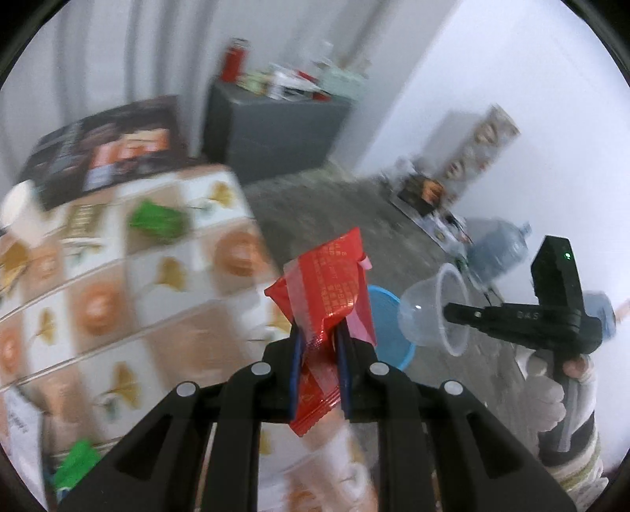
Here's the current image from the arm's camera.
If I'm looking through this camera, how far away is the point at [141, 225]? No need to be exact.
25cm.
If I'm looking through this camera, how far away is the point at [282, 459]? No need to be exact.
20cm.
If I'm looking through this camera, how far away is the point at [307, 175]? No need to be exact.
115cm.
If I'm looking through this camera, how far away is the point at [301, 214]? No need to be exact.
100cm.
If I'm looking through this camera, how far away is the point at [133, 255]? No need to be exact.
25cm.
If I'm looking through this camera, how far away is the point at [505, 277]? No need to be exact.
124cm.
